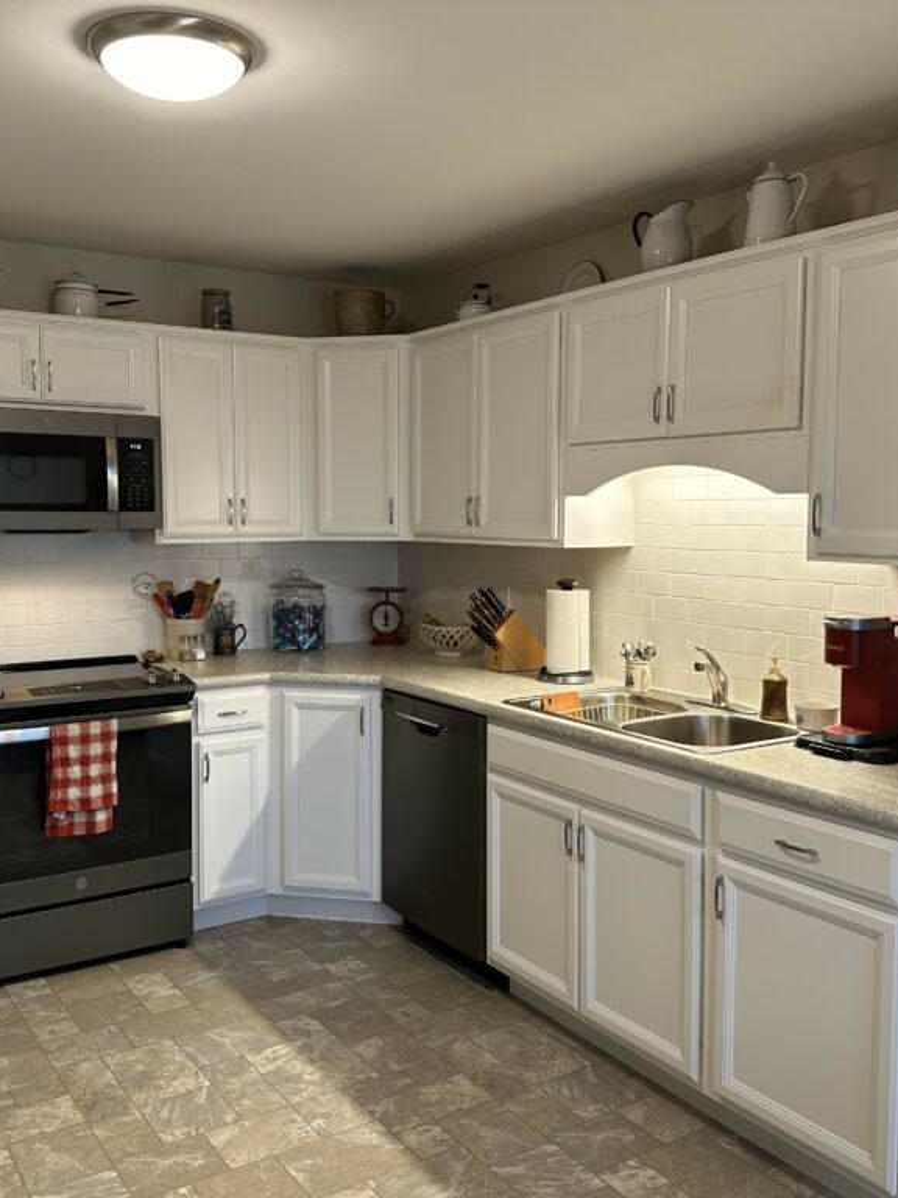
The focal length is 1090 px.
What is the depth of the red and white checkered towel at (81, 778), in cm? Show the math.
Edges: (81, 721), (81, 836)
Actual size: about 37.5 cm
Size in pixels = 836 - 721 = 115 px
Depth = focal length * actual size / size in pixels = 1090 * 37.5 / 115 = 355.4 cm
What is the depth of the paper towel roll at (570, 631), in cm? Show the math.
Edges: (567, 589), (567, 676)
Actual size: about 29.6 cm
Size in pixels = 676 - 589 = 87 px
Depth = focal length * actual size / size in pixels = 1090 * 29.6 / 87 = 370.9 cm
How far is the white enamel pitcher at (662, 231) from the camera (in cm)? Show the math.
Edges: (665, 206), (665, 267)
Actual size: about 17.6 cm
Size in pixels = 267 - 206 = 61 px
Depth = focal length * actual size / size in pixels = 1090 * 17.6 / 61 = 314.5 cm
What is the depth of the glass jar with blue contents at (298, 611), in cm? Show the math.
Edges: (298, 570), (298, 652)
Actual size: about 34.2 cm
Size in pixels = 652 - 570 = 82 px
Depth = focal length * actual size / size in pixels = 1090 * 34.2 / 82 = 454.6 cm
